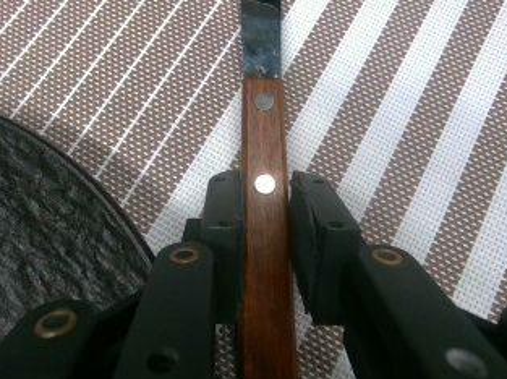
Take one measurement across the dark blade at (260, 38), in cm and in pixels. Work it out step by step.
Physical size ≈ 1.2 cm
Opposite edges: (242, 38), (279, 38)
Apparent size = 279 - 242 = 37 px
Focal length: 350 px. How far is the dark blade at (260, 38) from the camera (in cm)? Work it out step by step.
Distance from the camera = focal length * physical size / apparent size = 350 * 1.2 / 37 = 11.4 cm
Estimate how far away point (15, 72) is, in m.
0.125
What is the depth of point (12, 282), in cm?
9.3
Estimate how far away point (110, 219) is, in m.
0.089
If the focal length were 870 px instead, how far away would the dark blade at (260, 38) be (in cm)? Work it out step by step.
Distance from the camera = focal length * physical size / apparent size = 870 * 1.2 / 37 = 28.2 cm
